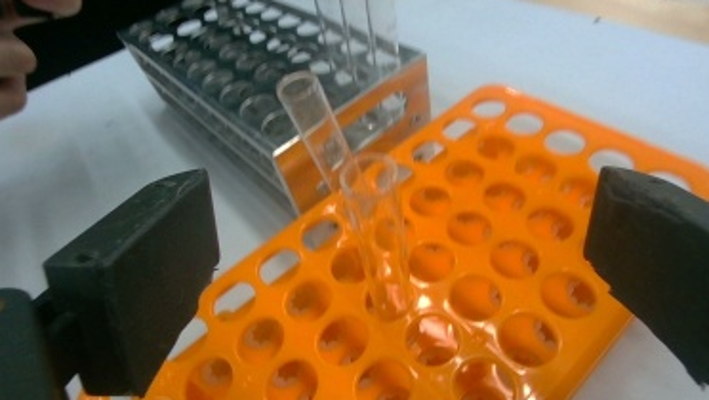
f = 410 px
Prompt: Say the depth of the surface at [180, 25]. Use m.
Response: Somewhere near 0.317 m.

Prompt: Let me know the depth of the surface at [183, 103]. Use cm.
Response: The depth is 30.0 cm.

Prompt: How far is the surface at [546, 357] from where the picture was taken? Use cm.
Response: Somewhere near 13.6 cm.

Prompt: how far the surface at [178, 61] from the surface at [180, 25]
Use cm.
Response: roughly 6.1 cm

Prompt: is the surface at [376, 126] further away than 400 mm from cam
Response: No.

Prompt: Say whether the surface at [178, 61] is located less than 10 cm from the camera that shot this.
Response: No.

